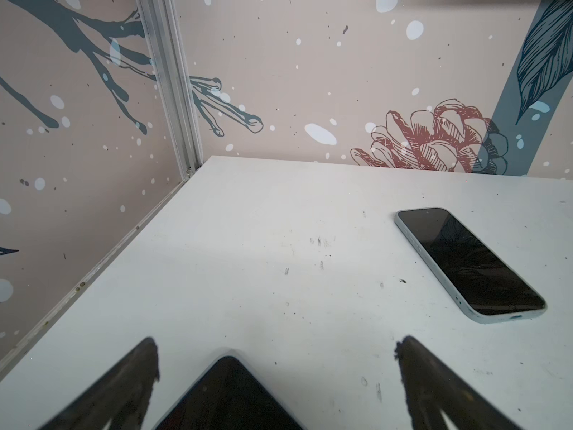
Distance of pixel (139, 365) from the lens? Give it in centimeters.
8.1 centimetres
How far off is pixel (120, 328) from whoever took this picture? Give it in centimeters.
21.3 centimetres
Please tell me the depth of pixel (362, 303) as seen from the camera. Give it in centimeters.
23.7 centimetres
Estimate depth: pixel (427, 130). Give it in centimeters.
43.4 centimetres
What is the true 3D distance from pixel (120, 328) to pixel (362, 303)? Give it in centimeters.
22.3 centimetres
